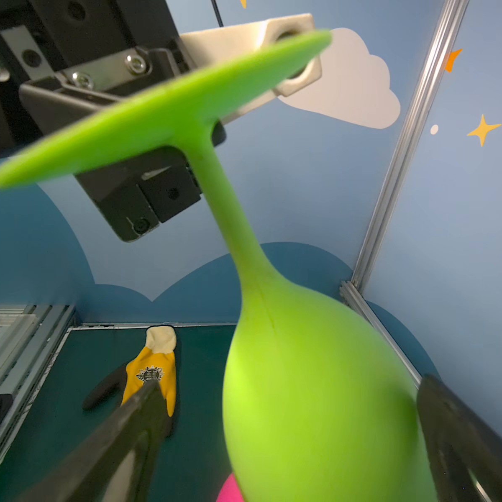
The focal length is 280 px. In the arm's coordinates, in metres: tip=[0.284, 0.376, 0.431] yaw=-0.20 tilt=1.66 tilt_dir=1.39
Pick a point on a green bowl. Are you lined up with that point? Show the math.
Green bowl: pixel (315, 391)
Spot straight below the gripper: (282, 390)
Error right in the image ≈ 0.007 m
Error up in the image ≈ -0.009 m
Image right, in the arm's axes = (cos(yaw), sin(yaw)) = (cos(-0.20), sin(-0.20)) = (0.980, -0.199)
Image up, in the arm's axes = (-sin(yaw), cos(yaw)) = (0.199, 0.980)
Move = error right × image right + error up × image up = 0.007 × (0.980, -0.199) + (-0.009) × (0.199, 0.980) = (0.005, -0.010) m
Goal = tip + move = (0.284, 0.376) + (0.005, -0.010) = (0.289, 0.366) m
Distance to move = √(0.005² + (-0.010)²) = 0.011 m
Lined up (within 0.02 m)? 0.011 < 0.02, so yes
